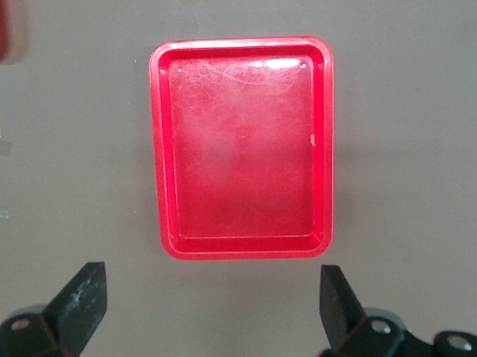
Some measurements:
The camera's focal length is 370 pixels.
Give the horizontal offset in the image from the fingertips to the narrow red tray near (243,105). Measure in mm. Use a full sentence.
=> To line the gripper up with the narrow red tray near (243,105), it needs to move 19 mm to the right.
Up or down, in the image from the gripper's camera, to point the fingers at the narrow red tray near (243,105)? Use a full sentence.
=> Aiming the end effector at the narrow red tray near (243,105) requires, in the camera image, a move up.
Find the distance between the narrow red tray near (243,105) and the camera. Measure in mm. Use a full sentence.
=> Relative to the camera, the narrow red tray near (243,105) sits at a depth of 561 mm.
